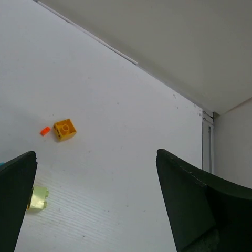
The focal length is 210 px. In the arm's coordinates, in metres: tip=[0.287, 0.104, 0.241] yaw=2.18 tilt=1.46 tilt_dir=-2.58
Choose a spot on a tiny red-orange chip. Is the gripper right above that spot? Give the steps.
Tiny red-orange chip: at (44, 131)
Where the gripper would land: (44, 208)
Gap right in the picture: about -0.017 m
Gap up in the picture: about 0.134 m
Picture right, in the arm's axes = (cos(yaw), sin(yaw)) = (cos(2.18), sin(2.18)) = (-0.572, 0.820)
Picture up, in the arm's axes = (-sin(yaw), cos(yaw)) = (-0.820, -0.572)
Move = gap right * picture right + gap up * picture up = -0.017 * (-0.572, 0.820) + 0.134 * (-0.820, -0.572) = (-0.100, -0.091) m
Goal = tip + move = (0.287, 0.104) + (-0.100, -0.091) = (0.187, 0.013) m
Distance to move = sqrt((-0.100)^2 + (-0.091)^2) = 0.135 m
Lined up (within 0.02 m)? 0.135 >= 0.02, so no
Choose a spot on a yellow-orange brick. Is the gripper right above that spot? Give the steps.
Yellow-orange brick: at (64, 129)
Where the gripper would land: (44, 208)
Gap right in the picture: about 0.018 m
Gap up in the picture: about 0.145 m
Picture right, in the arm's axes = (cos(yaw), sin(yaw)) = (cos(2.18), sin(2.18)) = (-0.572, 0.820)
Picture up, in the arm's axes = (-sin(yaw), cos(yaw)) = (-0.820, -0.572)
Move = gap right * picture right + gap up * picture up = 0.018 * (-0.572, 0.820) + 0.145 * (-0.820, -0.572) = (-0.129, -0.068) m
Goal = tip + move = (0.287, 0.104) + (-0.129, -0.068) = (0.158, 0.036) m
Distance to move = sqrt((-0.129)^2 + (-0.068)^2) = 0.146 m
Lined up (within 0.02 m)? 0.146 >= 0.02, so no
